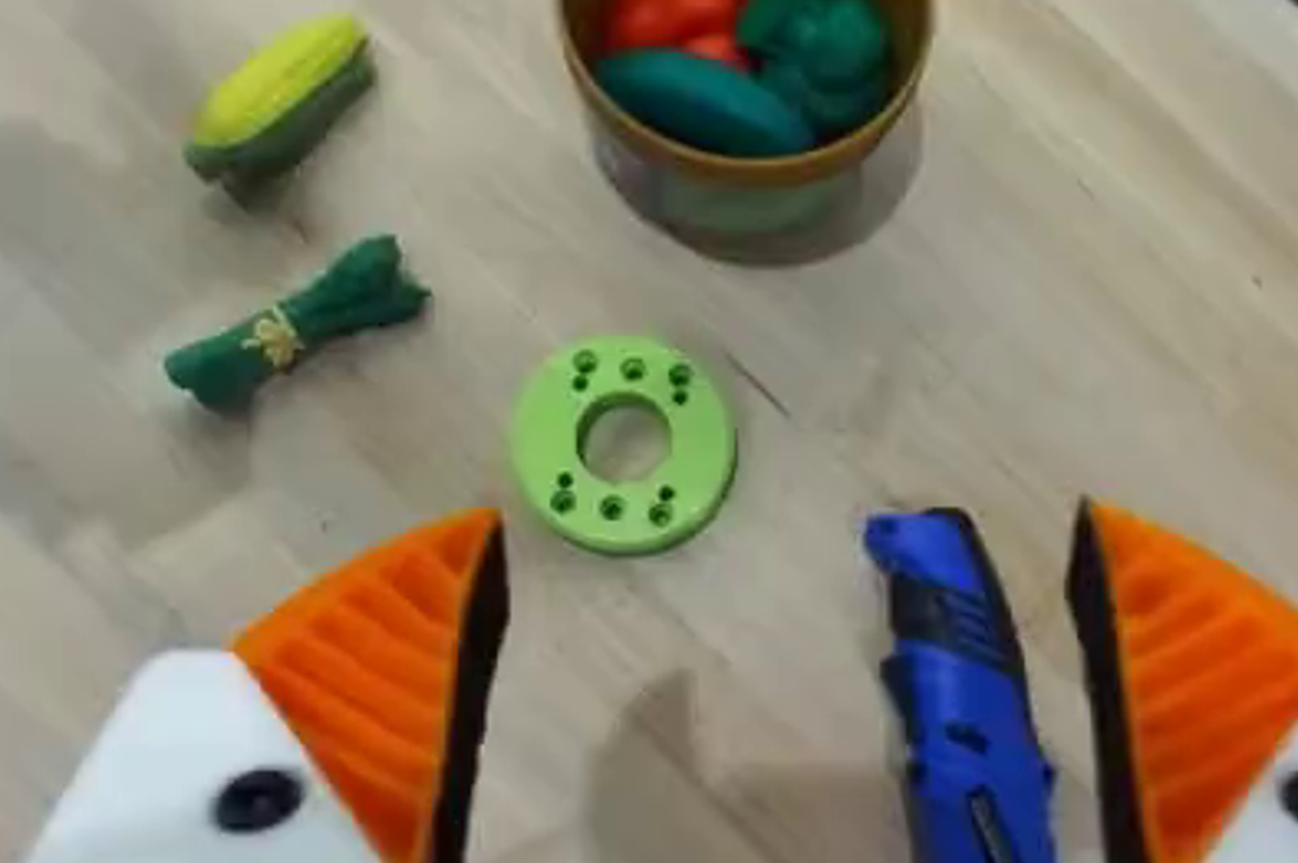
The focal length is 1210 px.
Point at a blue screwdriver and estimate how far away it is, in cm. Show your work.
Pixel: (980, 779)
Opposite edges: (912, 809), (1048, 784)
Span in the image = √((1048 − 912)² + (809 − 784)²) = 138 px
Real span ≈ 5.1 cm
Distance from the camera = focal length × real span / span in the image = 1210 × 5.1 / 138 = 44.7 cm
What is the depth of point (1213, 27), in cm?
56.2
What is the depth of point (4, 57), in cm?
51.2
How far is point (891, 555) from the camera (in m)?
0.464
